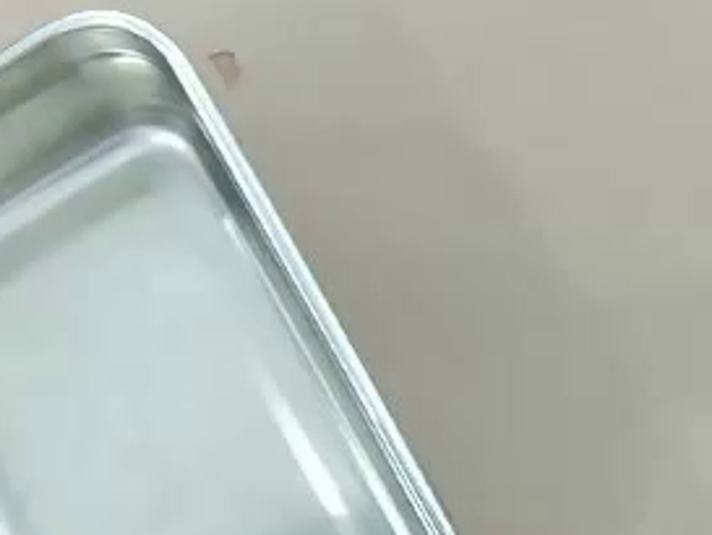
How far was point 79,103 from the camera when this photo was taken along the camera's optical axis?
25.0 centimetres

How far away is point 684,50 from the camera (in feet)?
0.857

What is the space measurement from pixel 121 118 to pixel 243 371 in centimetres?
8.0

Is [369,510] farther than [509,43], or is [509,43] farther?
[509,43]

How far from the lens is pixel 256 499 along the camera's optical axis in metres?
0.246

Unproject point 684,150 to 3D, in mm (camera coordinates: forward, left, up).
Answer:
(255, -92, 34)

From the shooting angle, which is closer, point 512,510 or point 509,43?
point 512,510

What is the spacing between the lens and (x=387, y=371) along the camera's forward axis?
25.0cm

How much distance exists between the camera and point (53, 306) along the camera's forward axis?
0.263 meters

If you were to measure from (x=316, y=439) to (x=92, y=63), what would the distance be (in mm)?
115

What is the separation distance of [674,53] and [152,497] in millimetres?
194

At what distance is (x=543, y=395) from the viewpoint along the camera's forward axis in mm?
245

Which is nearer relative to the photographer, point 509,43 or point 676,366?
point 676,366

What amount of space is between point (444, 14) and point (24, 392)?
163mm

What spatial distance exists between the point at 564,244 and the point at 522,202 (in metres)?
0.016

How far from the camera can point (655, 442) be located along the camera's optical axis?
240 mm

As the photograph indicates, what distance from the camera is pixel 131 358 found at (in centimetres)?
25.8

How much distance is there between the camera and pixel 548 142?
10.21 inches

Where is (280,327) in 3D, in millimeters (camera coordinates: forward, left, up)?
(255, 21, -16)

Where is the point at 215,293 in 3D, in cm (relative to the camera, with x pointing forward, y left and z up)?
(25.9, 3.9, -0.7)

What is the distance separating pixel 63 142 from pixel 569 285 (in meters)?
0.147
